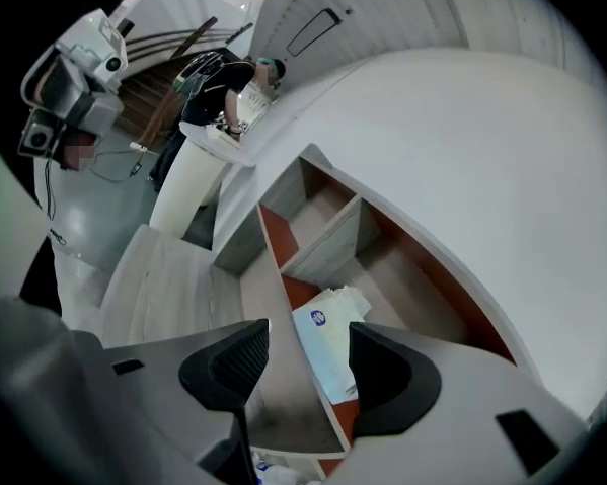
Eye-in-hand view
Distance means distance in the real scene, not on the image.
Distance (the spot at pixel column 307, row 341, the spot at pixel column 293, row 289): 11.3 centimeters.
Distance (the spot at pixel column 334, row 133, the spot at pixel column 298, row 300): 75.7 centimeters.
Distance (the spot at pixel column 376, row 197, the spot at pixel column 313, row 318): 33.4 centimeters.
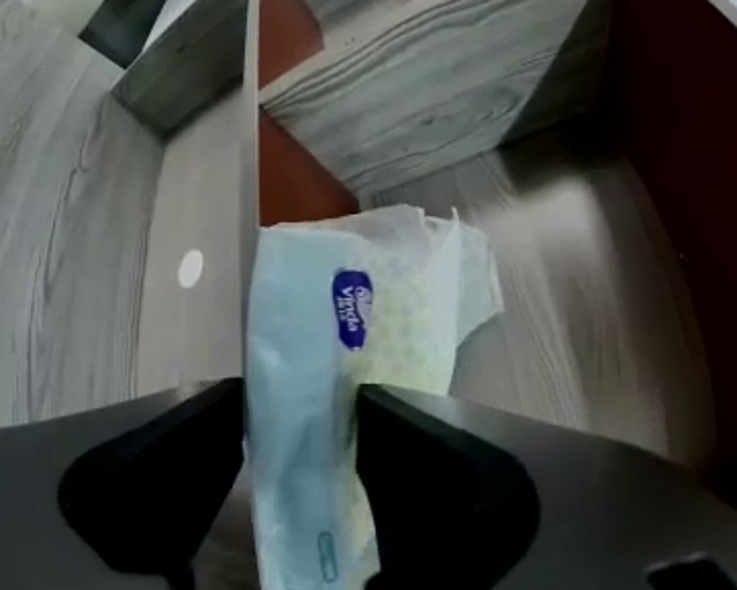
Distance (the spot at pixel column 482, row 227, the spot at pixel column 133, row 315): 43.3 centimeters.
Distance (the spot at pixel column 439, row 170, the spot at pixel column 50, row 154): 47.4 centimeters.
Distance (the spot at pixel column 560, row 346, the spot at pixel column 54, row 411): 46.8 centimeters.
